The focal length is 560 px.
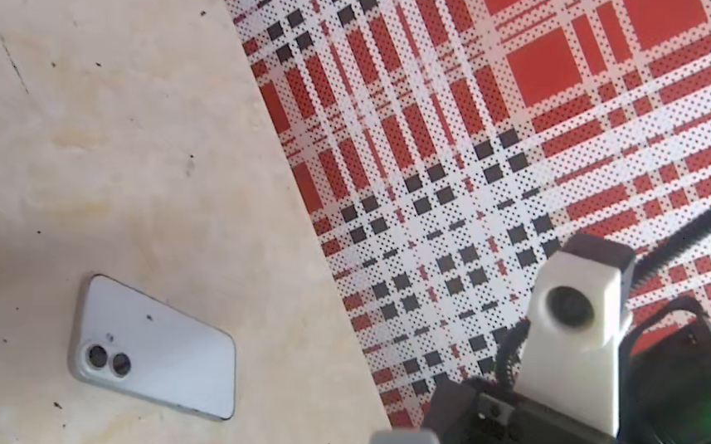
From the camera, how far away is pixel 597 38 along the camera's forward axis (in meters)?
0.640

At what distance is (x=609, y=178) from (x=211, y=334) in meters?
0.480

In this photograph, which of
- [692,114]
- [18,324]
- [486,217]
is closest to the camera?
[18,324]

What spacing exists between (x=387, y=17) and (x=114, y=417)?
1.779 ft

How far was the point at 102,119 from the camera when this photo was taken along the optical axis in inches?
18.40

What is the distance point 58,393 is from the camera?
0.352 meters

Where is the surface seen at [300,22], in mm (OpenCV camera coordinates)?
(-70, -249, 767)

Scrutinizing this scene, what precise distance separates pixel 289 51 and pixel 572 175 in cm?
40.4

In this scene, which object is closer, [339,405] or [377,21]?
[339,405]

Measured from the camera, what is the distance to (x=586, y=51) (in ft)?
2.119

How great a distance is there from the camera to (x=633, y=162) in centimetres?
64.3

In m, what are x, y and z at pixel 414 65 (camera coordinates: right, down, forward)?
(0.078, -0.187, 0.720)

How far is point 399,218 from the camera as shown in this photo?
2.478 ft

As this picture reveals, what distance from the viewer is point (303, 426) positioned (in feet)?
1.815

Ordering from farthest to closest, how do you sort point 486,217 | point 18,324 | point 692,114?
point 486,217, point 692,114, point 18,324

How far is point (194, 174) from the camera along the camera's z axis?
0.547m

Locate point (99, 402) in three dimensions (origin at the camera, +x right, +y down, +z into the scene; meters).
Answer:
(-0.165, 0.111, 0.374)

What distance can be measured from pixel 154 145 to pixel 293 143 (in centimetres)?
30.0

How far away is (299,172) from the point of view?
797mm

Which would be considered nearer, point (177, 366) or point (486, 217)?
point (177, 366)

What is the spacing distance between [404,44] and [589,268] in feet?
1.776

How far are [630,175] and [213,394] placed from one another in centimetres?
51.1

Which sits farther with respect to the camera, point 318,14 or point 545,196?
point 318,14
